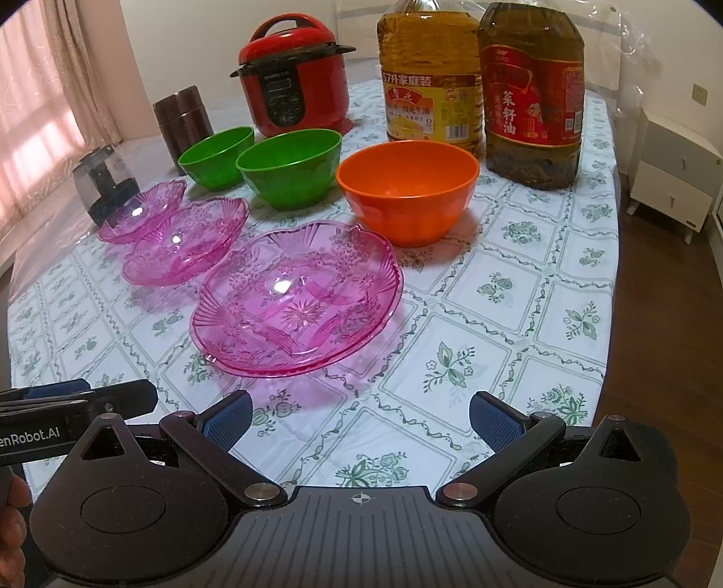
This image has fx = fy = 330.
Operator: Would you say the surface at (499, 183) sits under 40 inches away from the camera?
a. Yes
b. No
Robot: a
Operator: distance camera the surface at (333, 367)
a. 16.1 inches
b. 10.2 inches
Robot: b
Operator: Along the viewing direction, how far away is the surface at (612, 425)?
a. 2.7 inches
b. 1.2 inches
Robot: a
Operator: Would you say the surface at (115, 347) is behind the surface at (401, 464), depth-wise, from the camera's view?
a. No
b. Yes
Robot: b
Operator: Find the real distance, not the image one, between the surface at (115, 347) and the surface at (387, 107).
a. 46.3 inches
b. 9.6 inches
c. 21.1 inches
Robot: c
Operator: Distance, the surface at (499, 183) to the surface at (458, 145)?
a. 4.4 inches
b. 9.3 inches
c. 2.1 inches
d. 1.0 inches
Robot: a
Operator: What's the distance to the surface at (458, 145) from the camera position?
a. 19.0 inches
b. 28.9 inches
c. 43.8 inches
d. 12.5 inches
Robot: a
